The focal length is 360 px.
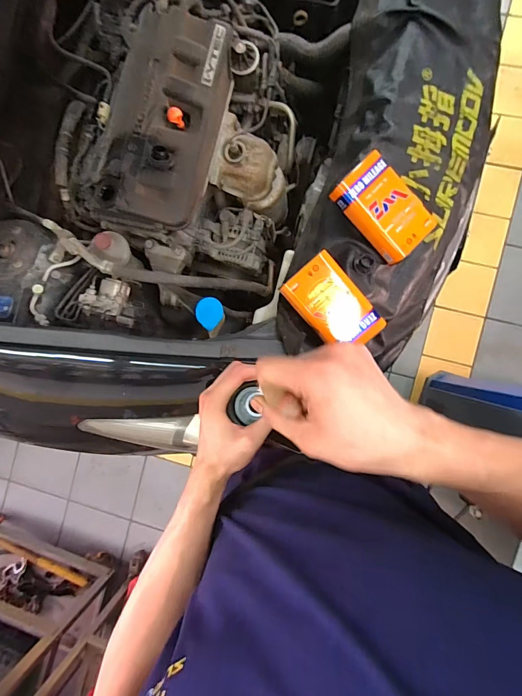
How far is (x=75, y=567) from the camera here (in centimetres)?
151.4

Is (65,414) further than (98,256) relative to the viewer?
Yes

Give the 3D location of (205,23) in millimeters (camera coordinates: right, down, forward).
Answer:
(-123, -723, 809)

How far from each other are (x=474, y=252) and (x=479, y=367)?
0.50 metres

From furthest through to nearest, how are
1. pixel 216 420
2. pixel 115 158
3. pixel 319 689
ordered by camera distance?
pixel 115 158 → pixel 216 420 → pixel 319 689

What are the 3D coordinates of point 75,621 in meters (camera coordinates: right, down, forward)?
(-0.646, 0.952, 1.265)

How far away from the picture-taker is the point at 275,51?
2.761ft

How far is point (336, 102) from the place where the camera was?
1005 mm

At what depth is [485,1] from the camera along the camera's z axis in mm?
774

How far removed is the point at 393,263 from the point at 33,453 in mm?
1799

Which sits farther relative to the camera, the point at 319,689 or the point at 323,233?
the point at 323,233

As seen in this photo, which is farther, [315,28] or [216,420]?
[315,28]

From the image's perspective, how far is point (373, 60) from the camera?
786 millimetres

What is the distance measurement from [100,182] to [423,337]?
125.4cm

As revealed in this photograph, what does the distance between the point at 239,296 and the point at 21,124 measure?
2.426ft

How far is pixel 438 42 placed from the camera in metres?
0.76

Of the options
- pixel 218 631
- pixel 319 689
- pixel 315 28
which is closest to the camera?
pixel 319 689

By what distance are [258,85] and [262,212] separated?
11.25 inches

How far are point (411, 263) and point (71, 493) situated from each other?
1.70 metres

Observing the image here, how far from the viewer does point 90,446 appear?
131.3 cm

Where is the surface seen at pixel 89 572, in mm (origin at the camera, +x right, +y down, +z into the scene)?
(-700, 917, 1482)

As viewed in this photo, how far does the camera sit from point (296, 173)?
1.09 metres

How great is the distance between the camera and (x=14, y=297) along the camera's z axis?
75.0 centimetres
